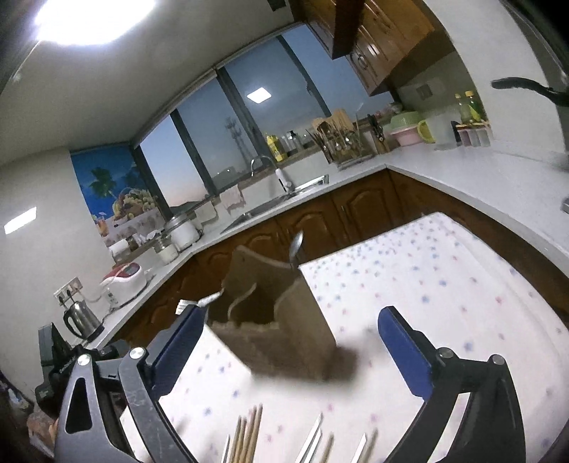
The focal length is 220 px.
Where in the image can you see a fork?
[199,303]

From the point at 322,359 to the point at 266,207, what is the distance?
4.793ft

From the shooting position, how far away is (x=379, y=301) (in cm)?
32.4

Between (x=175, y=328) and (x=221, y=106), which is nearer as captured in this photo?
(x=175, y=328)

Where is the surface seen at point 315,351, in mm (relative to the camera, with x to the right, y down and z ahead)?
(32, 127, 238)

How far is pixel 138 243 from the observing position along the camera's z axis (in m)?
1.636

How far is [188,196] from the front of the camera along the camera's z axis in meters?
2.125

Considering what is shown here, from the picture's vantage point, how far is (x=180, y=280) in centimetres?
132.6

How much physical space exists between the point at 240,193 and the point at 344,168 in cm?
89.5

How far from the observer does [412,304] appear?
0.278m

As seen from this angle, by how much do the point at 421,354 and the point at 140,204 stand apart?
2500mm

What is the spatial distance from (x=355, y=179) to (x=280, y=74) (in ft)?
4.259

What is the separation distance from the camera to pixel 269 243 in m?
1.373

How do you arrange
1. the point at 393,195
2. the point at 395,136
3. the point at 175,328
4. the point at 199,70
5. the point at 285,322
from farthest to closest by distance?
the point at 199,70
the point at 395,136
the point at 393,195
the point at 285,322
the point at 175,328

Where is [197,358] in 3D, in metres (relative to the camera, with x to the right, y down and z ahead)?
(-0.201, 0.248, 0.403)

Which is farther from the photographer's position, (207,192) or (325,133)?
(207,192)

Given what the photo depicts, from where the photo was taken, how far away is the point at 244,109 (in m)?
1.700

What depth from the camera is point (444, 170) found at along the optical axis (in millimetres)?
533

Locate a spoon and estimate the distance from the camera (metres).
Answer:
(296, 245), 0.253 metres
